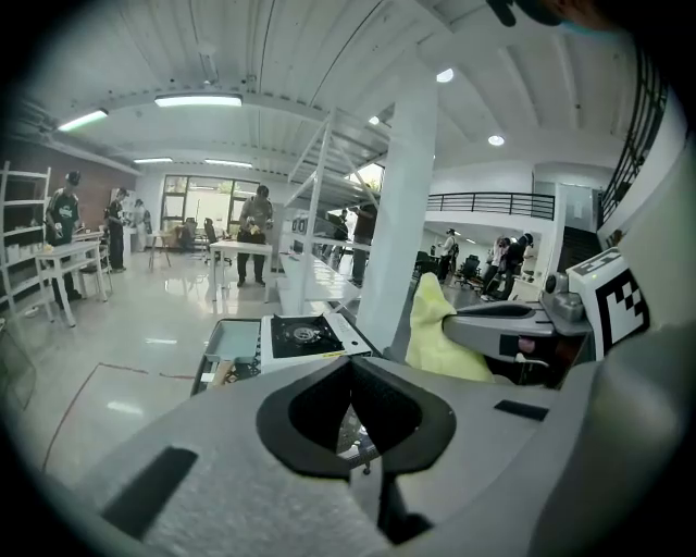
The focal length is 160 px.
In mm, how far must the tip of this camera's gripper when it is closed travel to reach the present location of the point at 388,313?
1084

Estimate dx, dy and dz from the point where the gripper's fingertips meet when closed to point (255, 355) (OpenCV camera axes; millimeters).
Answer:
(-297, 197, 335)

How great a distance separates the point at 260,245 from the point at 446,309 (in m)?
2.644

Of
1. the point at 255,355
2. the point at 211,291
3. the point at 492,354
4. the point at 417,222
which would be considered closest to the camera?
the point at 492,354

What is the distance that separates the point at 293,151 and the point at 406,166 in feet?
12.246

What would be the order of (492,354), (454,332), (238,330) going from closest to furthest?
(492,354), (454,332), (238,330)

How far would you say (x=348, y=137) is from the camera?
109.1 cm

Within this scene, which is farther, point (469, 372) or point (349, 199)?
point (349, 199)

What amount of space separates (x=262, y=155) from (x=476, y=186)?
7.241m

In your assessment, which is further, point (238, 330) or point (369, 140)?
point (369, 140)

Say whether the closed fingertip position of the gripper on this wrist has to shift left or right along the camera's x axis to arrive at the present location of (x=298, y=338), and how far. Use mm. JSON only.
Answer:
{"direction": "left", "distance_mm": 165}

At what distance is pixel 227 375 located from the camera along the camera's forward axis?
344 mm

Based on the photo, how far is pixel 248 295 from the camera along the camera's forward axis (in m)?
2.273

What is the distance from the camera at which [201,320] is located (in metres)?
1.468

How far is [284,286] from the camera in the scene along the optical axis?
2516 millimetres

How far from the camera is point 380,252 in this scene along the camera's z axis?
1076 mm

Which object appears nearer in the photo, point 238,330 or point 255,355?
point 255,355

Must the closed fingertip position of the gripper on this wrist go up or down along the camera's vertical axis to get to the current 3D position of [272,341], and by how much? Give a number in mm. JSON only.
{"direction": "down", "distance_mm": 148}

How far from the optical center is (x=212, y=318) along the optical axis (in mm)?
1567

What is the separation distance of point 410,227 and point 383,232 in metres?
0.182

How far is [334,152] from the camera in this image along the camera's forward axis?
4.454 feet

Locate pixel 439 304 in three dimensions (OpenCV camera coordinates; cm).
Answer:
(9.3, 2.9, 15.1)

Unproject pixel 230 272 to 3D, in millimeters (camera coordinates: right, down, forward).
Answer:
(-2415, -61, 2962)

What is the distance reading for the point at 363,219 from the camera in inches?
95.58

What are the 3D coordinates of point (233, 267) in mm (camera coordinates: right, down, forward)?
(-2587, -191, 3287)

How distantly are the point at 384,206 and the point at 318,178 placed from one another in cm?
46.6

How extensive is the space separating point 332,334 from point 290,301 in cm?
158.6
